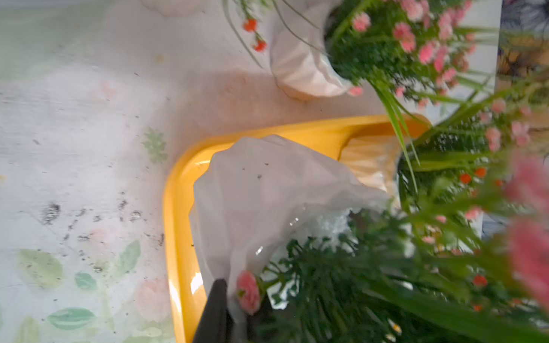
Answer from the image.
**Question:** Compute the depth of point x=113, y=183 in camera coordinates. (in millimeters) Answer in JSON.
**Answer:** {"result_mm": 223}

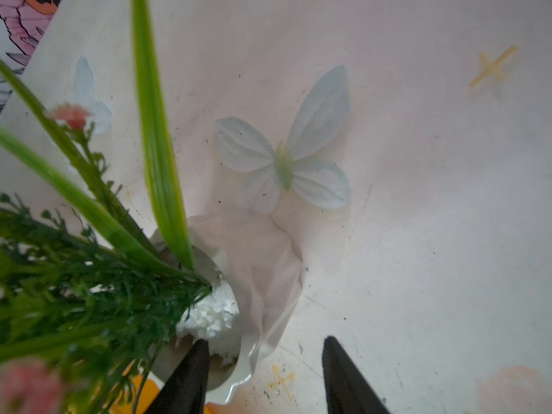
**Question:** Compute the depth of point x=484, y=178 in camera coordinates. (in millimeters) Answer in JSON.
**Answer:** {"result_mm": 137}

